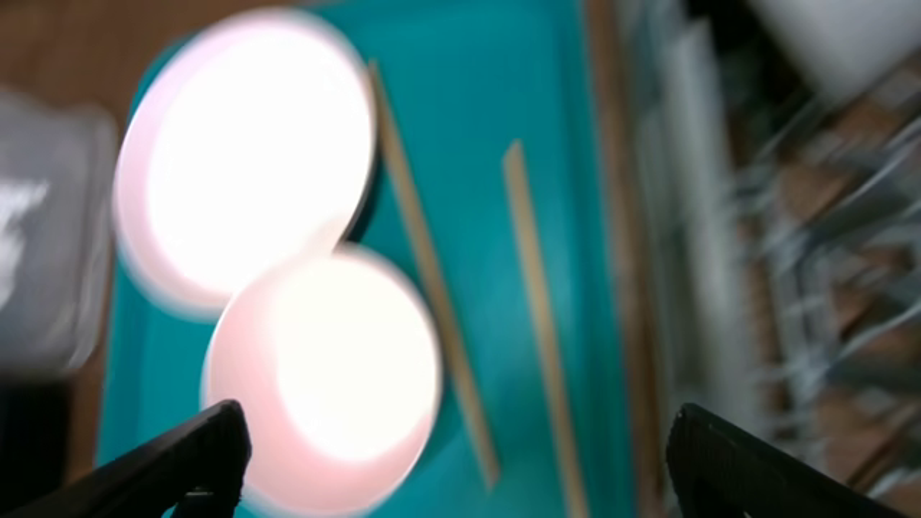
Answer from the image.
Horizontally, the white plate at 245,167 is offset from the gripper to the left.
Along the gripper's pointing direction, the white plate at 245,167 lies ahead of the fingertips by 22.0 cm.
